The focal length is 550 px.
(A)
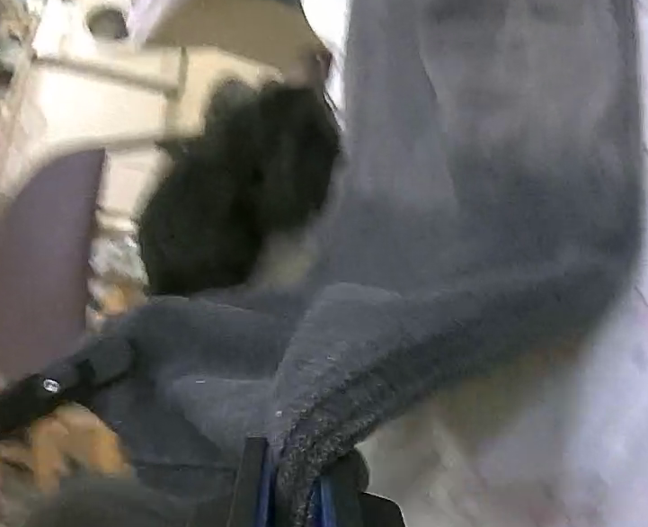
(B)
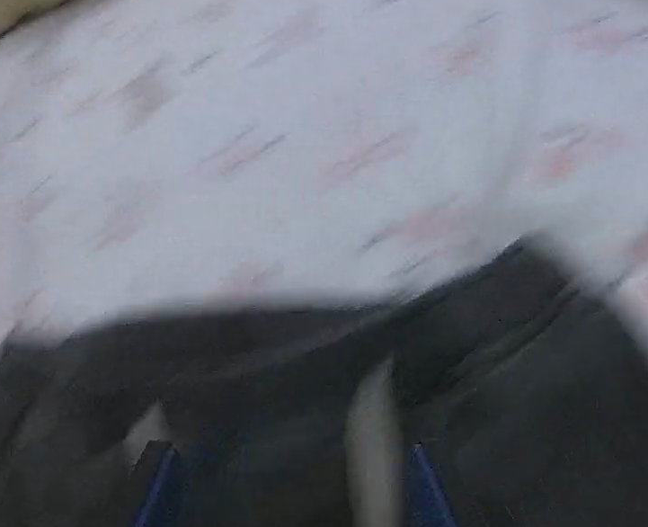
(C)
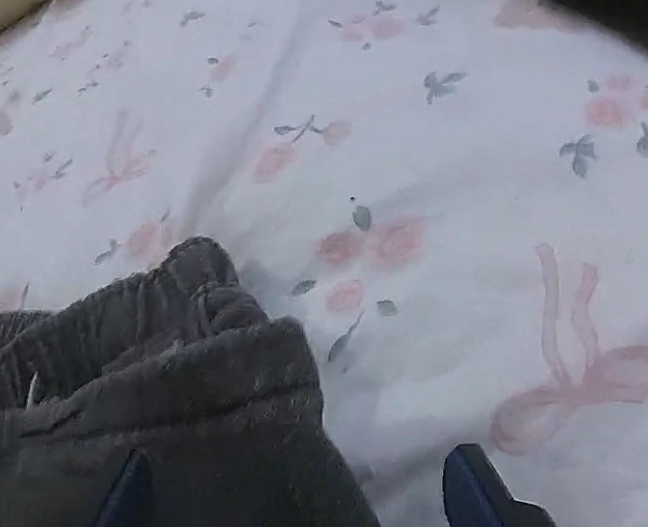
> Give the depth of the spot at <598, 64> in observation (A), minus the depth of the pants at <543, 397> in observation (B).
51 millimeters
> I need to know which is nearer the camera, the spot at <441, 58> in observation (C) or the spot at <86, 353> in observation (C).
the spot at <86, 353> in observation (C)
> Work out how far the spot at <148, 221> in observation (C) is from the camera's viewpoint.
252 millimeters
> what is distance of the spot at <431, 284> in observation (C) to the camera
175 millimeters
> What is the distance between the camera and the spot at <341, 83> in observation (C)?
244 millimeters
